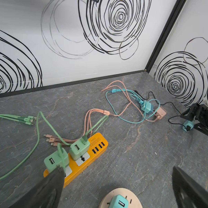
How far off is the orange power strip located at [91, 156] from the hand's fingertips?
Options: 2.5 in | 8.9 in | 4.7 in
8.9 in

